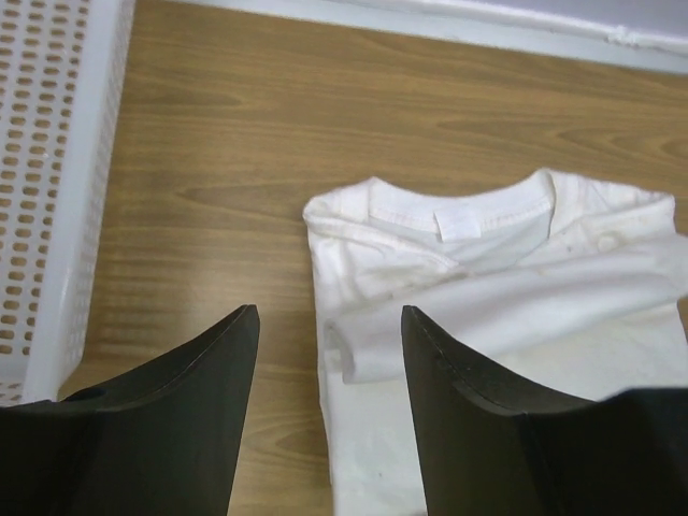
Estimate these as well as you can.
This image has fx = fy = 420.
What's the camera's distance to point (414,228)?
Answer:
It's about 308 mm away.
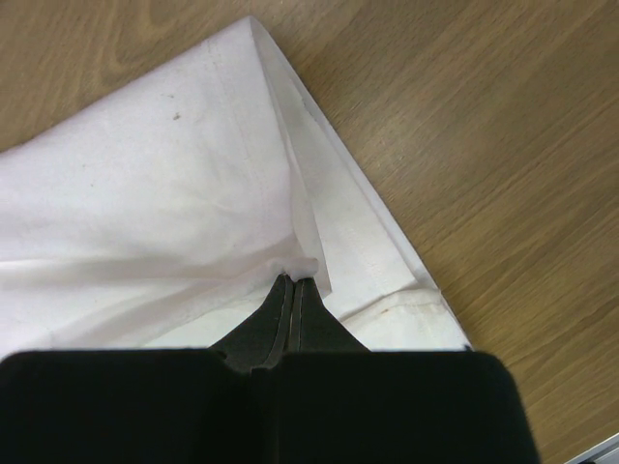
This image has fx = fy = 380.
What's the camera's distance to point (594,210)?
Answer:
It's about 205 mm away.
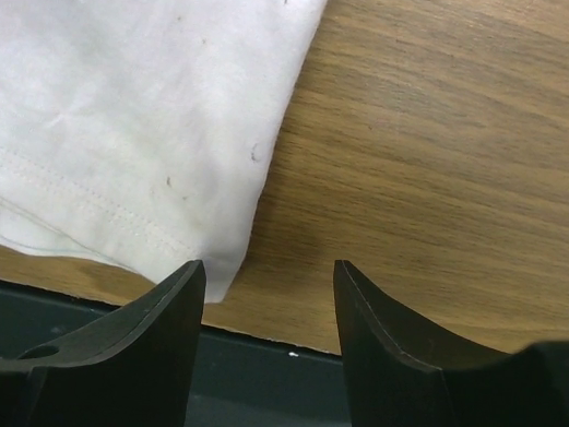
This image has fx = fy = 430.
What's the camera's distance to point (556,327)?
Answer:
It's about 183 mm away.
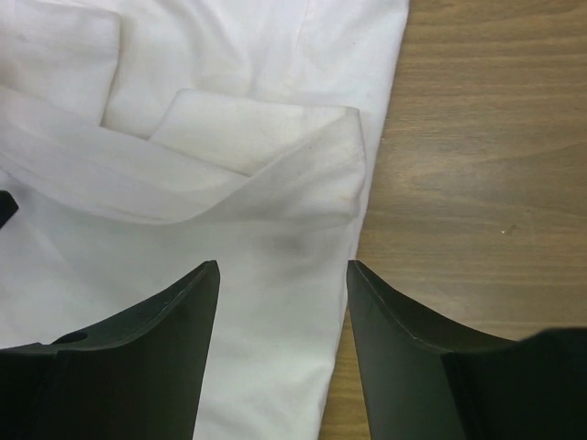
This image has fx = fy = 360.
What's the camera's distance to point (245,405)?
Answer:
It's about 213 mm away.
